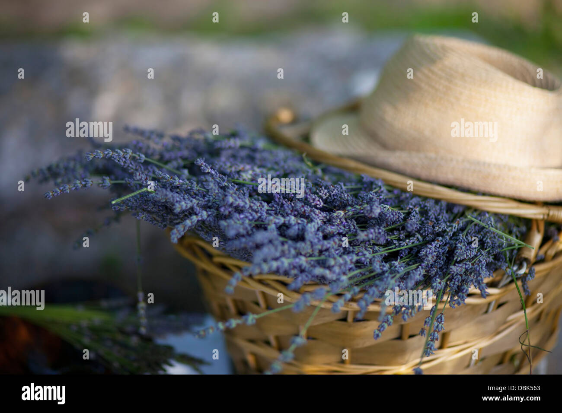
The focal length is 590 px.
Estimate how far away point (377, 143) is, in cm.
64.6
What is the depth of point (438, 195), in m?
0.538
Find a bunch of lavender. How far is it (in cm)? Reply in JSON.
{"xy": [298, 225], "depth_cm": 46.4}
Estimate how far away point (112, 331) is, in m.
0.652
